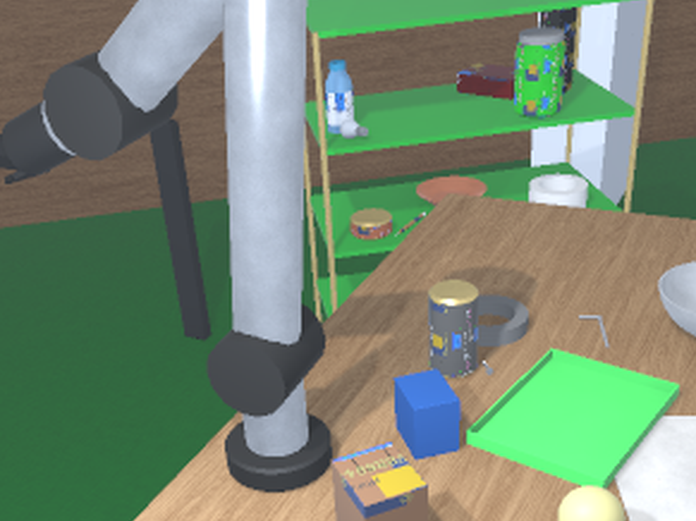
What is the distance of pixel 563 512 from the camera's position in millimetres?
957

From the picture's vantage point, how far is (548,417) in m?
1.18

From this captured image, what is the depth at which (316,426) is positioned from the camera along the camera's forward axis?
113.7 centimetres

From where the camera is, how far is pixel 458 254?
5.352 ft

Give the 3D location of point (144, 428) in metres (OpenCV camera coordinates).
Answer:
(-0.542, 0.449, 2.424)

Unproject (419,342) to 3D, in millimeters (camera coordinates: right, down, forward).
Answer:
(105, 123, 1372)

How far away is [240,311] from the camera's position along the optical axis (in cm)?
101.0

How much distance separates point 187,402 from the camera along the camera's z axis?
2527 millimetres

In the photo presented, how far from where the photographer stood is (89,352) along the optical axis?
2.81 meters

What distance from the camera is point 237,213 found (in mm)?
955
